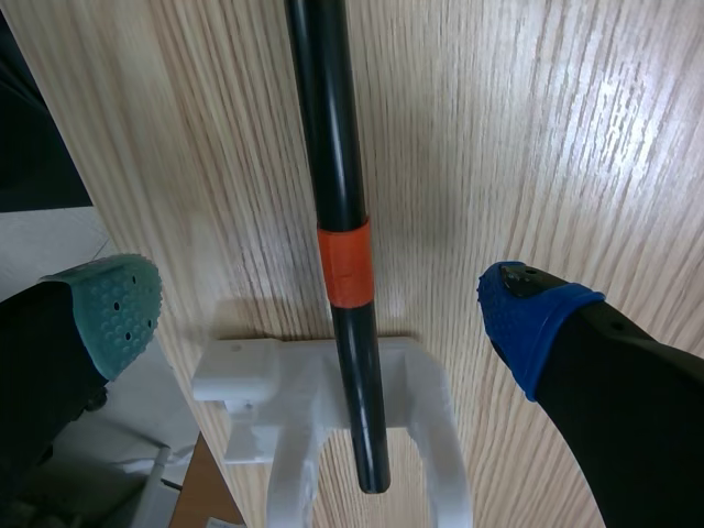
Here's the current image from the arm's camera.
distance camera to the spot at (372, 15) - 9.7 cm.
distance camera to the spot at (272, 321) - 15.4 cm.
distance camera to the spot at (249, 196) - 12.5 cm.
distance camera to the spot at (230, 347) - 14.9 cm.
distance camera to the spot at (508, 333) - 9.8 cm.
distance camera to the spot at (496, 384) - 17.1 cm.
